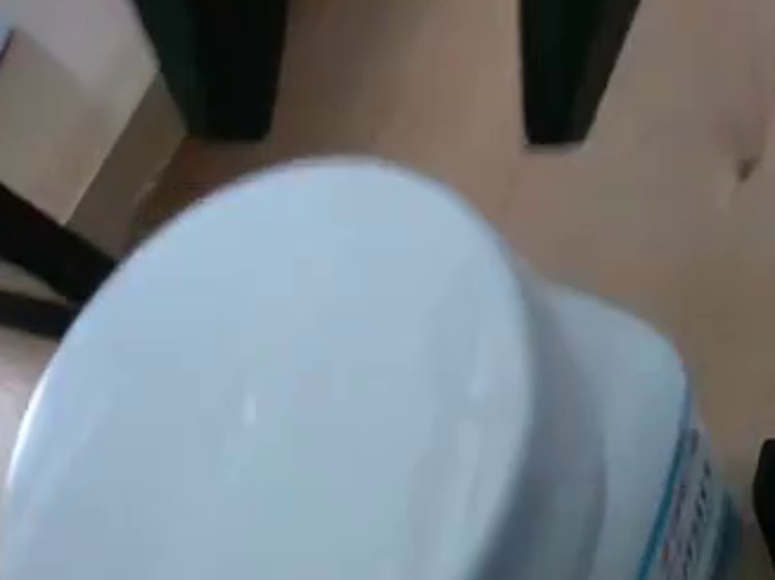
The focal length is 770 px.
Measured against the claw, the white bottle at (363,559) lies left.
